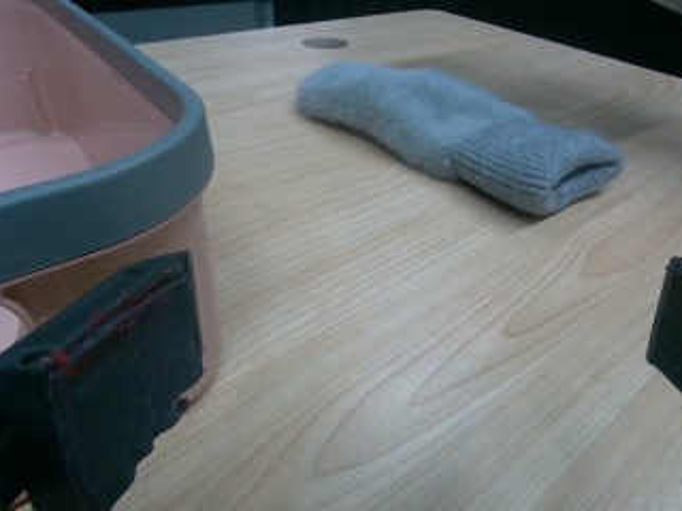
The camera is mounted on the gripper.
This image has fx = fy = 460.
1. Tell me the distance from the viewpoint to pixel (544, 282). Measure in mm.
202
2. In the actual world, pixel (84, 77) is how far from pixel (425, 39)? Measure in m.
0.42
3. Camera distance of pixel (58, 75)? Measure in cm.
27
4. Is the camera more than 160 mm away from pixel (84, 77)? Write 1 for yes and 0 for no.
1
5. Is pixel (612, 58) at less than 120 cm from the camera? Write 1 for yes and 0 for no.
1
